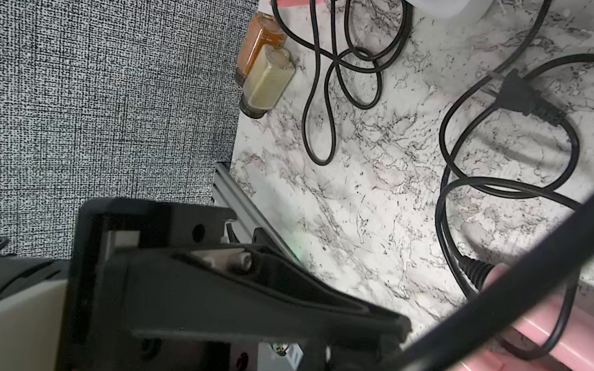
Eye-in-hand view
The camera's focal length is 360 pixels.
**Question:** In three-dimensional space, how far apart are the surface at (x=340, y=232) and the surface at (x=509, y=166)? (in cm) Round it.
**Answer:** About 22 cm.

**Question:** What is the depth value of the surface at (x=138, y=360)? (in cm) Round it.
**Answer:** About 12 cm.

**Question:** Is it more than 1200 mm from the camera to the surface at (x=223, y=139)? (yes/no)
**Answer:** No.

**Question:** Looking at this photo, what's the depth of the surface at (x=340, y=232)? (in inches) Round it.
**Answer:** About 17 in.

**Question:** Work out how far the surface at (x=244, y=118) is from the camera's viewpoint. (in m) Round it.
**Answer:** About 0.66 m.

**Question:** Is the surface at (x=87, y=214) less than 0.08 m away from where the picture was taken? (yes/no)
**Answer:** No.

